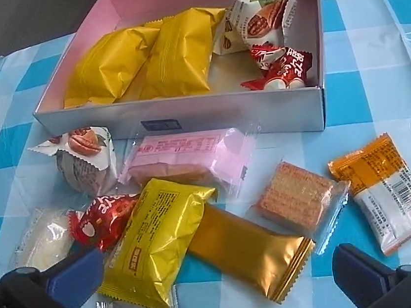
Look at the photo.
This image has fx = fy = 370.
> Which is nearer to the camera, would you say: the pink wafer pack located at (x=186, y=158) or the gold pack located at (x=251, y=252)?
the gold pack
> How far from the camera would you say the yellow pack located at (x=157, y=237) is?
~0.215 metres
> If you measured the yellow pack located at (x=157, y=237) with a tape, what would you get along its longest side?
~0.085 metres
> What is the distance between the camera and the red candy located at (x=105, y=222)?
~0.243 metres
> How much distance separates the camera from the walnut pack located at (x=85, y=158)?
~0.246 metres
